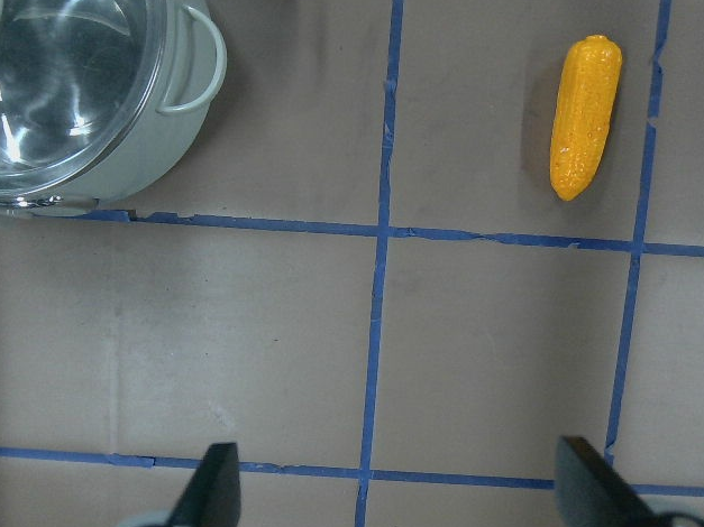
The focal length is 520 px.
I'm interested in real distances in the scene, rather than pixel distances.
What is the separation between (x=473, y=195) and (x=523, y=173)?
0.163 ft

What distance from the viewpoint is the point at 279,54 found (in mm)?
459

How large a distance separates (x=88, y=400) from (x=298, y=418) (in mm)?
203

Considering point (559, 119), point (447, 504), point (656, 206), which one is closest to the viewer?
point (559, 119)

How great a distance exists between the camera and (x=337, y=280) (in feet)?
1.591

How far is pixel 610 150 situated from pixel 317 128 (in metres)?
0.266

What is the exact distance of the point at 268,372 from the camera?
1.631 ft

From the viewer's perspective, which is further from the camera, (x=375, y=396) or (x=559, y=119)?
(x=375, y=396)

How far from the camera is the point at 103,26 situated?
420mm

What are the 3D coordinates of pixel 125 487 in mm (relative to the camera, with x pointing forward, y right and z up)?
(514, -223, -221)

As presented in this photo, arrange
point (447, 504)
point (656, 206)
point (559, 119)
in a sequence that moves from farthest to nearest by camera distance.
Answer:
point (447, 504) → point (656, 206) → point (559, 119)

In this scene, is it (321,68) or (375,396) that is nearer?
(321,68)

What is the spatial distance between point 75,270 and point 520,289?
0.416 m

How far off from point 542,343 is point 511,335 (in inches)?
1.22

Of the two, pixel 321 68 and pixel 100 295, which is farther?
pixel 100 295

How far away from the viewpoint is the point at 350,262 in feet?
1.584

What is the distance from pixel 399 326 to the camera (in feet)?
1.608

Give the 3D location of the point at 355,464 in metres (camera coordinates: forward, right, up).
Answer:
(0.508, 0.003, -0.197)

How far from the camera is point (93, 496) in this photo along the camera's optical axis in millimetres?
516

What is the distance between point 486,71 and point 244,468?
438mm

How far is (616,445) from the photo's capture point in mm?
503

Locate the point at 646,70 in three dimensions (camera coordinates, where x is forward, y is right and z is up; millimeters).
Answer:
(457, 263, 173)

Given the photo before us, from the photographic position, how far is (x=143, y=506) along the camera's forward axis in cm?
51.6
